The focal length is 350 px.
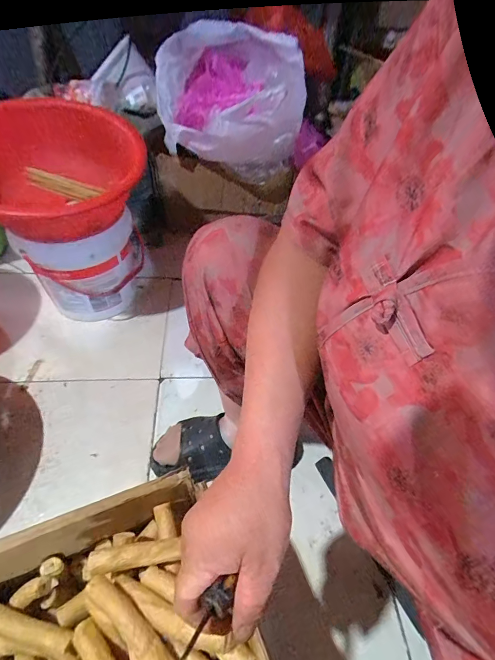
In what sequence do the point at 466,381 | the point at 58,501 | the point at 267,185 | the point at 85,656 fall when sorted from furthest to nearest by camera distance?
the point at 267,185 > the point at 58,501 > the point at 85,656 > the point at 466,381

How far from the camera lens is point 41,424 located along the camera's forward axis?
2.284 feet

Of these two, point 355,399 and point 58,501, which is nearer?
point 355,399

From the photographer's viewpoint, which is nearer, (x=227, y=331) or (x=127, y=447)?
(x=227, y=331)

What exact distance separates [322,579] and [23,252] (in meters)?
0.800

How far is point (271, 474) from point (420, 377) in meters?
0.134

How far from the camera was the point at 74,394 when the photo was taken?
74.1 centimetres

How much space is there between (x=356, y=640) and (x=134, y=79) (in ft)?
4.589

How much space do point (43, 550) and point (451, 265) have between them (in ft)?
1.622

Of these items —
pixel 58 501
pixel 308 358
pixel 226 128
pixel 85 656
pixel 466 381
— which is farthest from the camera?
pixel 226 128

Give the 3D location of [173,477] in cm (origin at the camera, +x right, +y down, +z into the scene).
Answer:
(-9.0, 17.8, 42.0)

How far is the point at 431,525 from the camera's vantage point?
17.4cm

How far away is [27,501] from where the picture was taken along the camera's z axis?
595mm

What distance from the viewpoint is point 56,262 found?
746mm

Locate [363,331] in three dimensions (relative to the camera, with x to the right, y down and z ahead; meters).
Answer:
(0.069, 0.001, 0.207)

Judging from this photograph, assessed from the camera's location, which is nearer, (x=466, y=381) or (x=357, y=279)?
(x=466, y=381)

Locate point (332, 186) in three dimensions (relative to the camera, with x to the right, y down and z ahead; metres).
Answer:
(0.060, -0.101, 0.245)

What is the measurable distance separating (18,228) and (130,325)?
33.3 centimetres

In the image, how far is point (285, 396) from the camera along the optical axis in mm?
281

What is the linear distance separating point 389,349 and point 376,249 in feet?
0.194

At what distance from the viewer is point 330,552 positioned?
58.2 centimetres

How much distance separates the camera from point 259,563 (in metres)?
0.240

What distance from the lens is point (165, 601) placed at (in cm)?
35.5
